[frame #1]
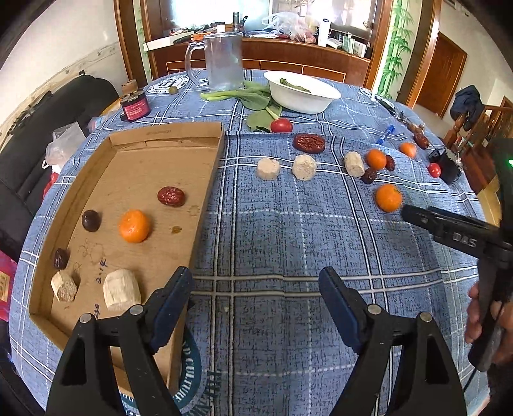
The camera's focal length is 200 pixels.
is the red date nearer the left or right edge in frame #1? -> left
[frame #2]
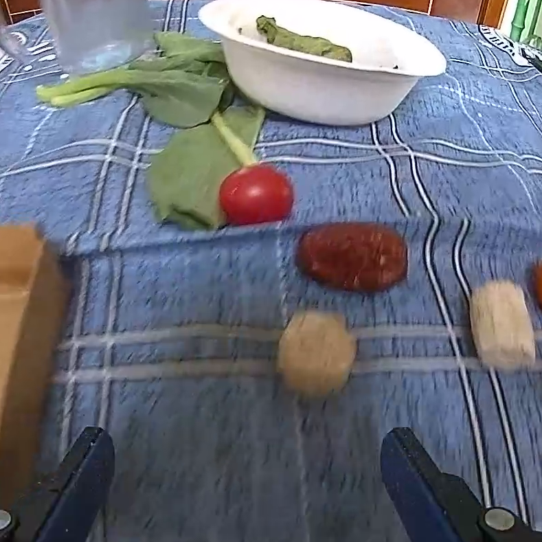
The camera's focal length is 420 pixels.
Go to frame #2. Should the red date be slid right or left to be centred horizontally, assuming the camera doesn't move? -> left
